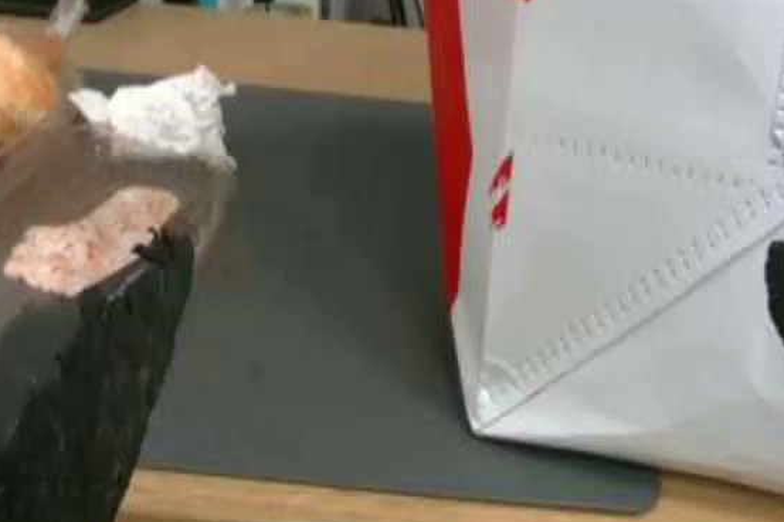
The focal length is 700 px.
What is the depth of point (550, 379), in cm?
26.6
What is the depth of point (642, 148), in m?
0.24
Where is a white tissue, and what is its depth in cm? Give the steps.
Position in the image: (170, 118)
Edges: (82, 114), (221, 117)
Size in the image = √((221 − 82)² + (117 − 114)²) = 139 px
Real size ≈ 9.4 cm
Depth = focal length × real size ÷ size in the image = 700 × 9.4 ÷ 139 = 47.3 cm
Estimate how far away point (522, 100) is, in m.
0.25
